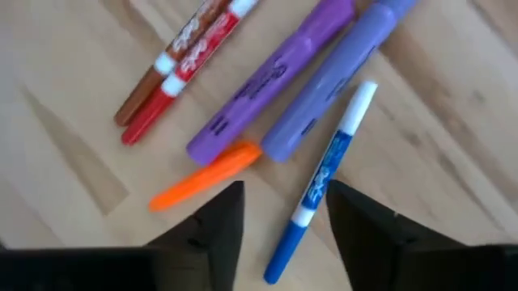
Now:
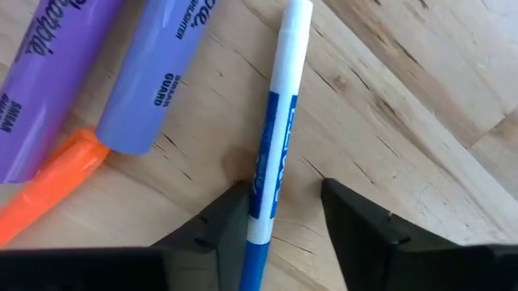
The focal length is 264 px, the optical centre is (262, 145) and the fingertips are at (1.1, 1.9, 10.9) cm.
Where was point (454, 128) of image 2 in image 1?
[502, 186]
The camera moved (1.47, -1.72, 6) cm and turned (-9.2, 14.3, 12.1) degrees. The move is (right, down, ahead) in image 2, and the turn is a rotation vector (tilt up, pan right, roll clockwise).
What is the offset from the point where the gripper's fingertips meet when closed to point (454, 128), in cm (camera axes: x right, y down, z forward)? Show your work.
In image 1: (502, 186)
Lens distortion: small
With the camera's turn undone = (502, 186) rotated by (9.2, -14.3, -12.1) degrees = (401, 104)
Parallax in x = 401 − 454 = -53 px
Pixels from centre = 401 − 262 = 139 px
Depth = (focal length × move right − pixels from centre × move ahead) / parallax = (264 × 1.47 − 139 × 6) / (-53) = (388.08 − 834) / (-53) = -445.92 / (-53) = 8.4 cm
Right of the camera = (x − centre x) × depth / focal length = (454 − 262) × 8.4 / 264 = 6.1 cm
Down from the camera = (y − centre y) × depth / focal length = (128 − 145) × 8.4 / 264 = -0.5 cm
Offset = (right, down, depth) − fingertips = (6.1, -0.5, 8.4) − (1.1, 1.9, 10.9) = (5.0, -2.4, -2.5) cm
Is that point where the fingertips would close? no
